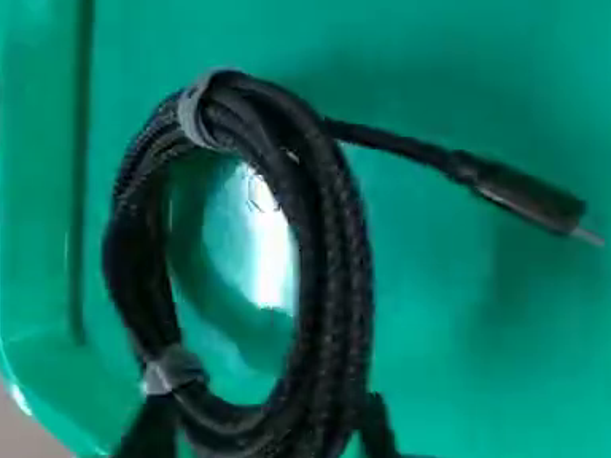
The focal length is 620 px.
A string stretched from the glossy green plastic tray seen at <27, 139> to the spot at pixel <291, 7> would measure 138 millimeters.
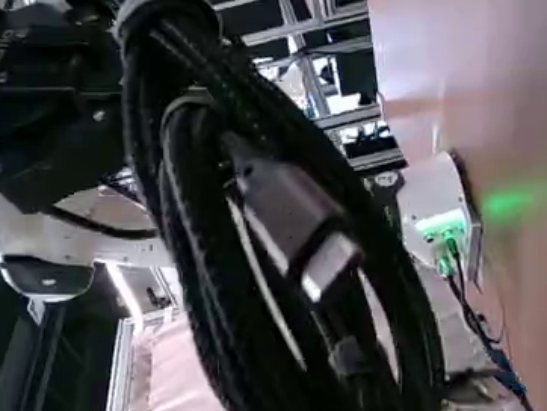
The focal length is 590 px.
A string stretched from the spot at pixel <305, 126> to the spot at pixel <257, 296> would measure 45 millimeters.
